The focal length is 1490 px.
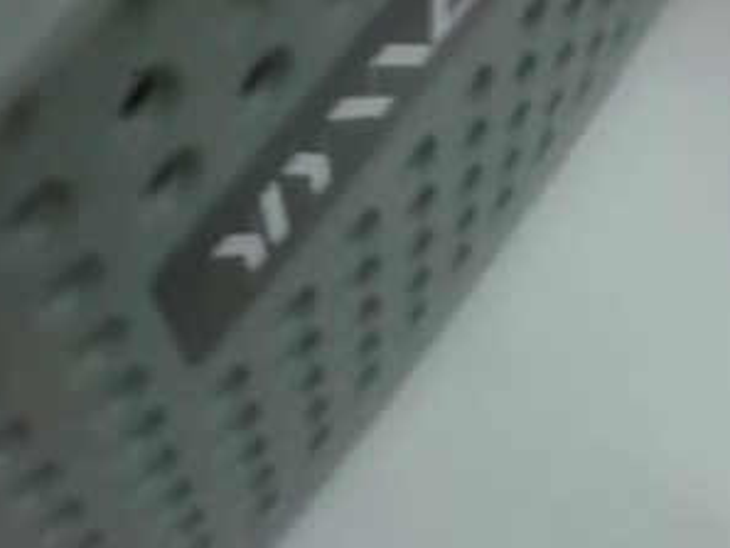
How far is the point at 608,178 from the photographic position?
0.770ft

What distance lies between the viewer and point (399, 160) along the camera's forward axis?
14.1cm

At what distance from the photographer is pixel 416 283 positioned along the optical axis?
0.175 metres

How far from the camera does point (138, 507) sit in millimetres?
133

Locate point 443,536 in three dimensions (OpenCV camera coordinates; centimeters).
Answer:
(1.1, 3.8, 21.2)

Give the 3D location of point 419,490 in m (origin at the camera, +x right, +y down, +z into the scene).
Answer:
(0.008, 0.031, 0.214)

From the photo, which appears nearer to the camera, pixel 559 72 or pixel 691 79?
pixel 559 72

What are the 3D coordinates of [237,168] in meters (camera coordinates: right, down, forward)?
(-0.009, -0.008, 0.107)

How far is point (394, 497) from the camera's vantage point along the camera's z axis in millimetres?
214

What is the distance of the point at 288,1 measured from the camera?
0.097 meters

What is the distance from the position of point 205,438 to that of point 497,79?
49mm

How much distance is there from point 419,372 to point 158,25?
0.463 feet

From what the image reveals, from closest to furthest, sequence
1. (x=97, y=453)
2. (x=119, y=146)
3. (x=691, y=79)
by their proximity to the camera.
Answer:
(x=119, y=146), (x=97, y=453), (x=691, y=79)

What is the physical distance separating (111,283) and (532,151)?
3.96 inches

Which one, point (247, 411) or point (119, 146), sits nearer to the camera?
point (119, 146)

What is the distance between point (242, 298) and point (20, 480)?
0.090ft

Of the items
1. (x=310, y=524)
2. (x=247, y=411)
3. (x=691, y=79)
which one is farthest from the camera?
(x=691, y=79)

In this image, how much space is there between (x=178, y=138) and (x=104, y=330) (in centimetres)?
1.5

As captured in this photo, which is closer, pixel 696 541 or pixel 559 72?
pixel 559 72

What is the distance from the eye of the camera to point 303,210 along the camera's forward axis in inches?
4.93

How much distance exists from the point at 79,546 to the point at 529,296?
11.4 cm

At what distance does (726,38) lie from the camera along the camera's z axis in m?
0.245

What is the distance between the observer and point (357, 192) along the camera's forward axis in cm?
13.6
